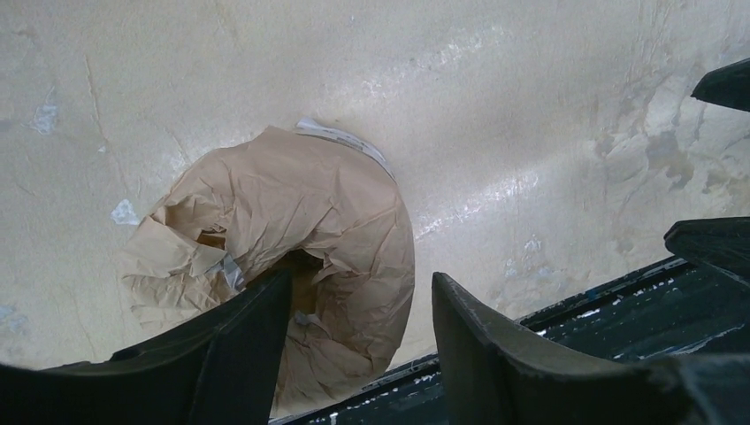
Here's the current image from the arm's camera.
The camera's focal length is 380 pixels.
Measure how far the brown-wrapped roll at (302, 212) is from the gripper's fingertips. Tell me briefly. approx 3.9 cm
